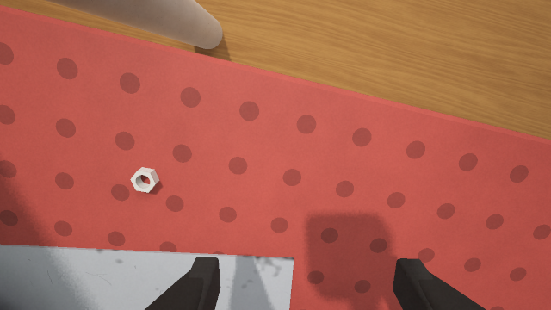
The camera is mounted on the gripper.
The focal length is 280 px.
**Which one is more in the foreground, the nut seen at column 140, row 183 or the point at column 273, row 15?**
the nut seen at column 140, row 183

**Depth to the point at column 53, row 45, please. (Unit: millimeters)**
115 millimeters

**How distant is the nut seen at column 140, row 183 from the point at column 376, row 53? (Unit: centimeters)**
85.2 centimeters

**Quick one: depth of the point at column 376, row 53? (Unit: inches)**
33.0 inches

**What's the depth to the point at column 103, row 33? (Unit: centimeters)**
11.5 centimeters

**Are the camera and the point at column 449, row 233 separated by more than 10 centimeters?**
yes

